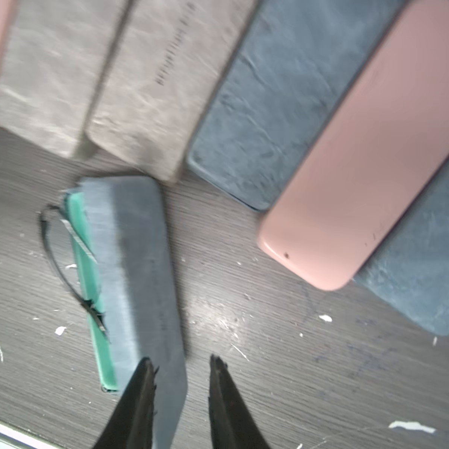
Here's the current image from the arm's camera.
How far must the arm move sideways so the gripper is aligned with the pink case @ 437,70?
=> Probably 13.5 centimeters right.
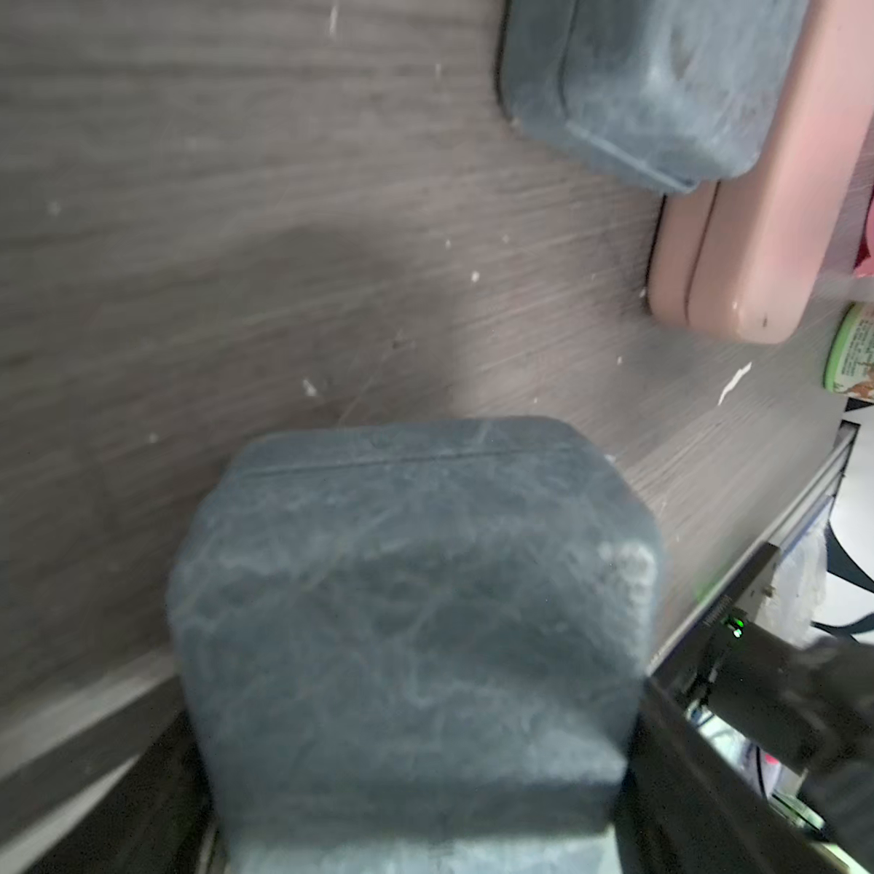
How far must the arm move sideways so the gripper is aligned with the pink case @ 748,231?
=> Probably 9.0 centimeters right.
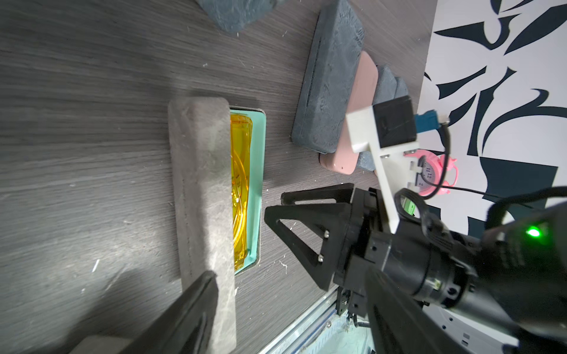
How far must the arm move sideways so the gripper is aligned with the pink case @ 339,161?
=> Probably 7.3 centimeters right.
